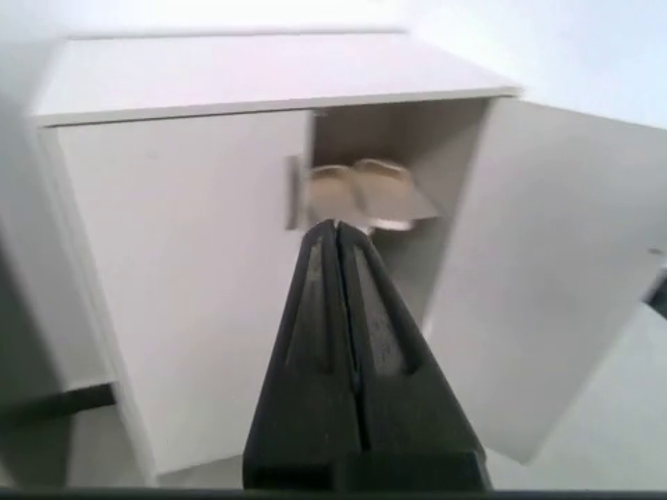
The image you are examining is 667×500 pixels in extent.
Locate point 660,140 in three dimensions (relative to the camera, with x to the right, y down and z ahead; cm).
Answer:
(39.7, -13.3, 58.1)

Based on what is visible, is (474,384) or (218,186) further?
(474,384)

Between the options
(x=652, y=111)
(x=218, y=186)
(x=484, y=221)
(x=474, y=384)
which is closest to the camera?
(x=218, y=186)

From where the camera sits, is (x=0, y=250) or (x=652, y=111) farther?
(x=652, y=111)

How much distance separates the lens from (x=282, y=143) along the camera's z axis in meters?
0.533

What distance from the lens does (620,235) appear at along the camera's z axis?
0.620 metres

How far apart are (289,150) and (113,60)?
0.877 feet

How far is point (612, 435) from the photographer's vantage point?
1207mm

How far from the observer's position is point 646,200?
0.577m

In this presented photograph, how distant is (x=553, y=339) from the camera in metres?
0.774

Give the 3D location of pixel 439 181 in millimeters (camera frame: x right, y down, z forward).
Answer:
(168, -110, 743)

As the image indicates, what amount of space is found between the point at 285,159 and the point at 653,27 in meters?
0.925

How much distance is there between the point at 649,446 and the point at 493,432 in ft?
1.884

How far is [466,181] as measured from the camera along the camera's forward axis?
710mm

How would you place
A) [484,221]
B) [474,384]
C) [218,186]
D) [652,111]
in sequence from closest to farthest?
[218,186] → [484,221] → [474,384] → [652,111]

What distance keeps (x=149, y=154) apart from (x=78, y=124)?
7.4 cm

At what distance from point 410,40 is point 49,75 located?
1.678 ft

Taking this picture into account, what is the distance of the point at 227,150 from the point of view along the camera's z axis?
508mm

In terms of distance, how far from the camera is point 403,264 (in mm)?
872

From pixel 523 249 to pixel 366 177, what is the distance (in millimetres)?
265

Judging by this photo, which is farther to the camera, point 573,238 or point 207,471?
point 207,471

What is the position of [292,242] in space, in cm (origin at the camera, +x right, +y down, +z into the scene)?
(-5.7, -1.0, 62.3)

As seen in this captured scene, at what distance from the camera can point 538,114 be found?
0.618 metres
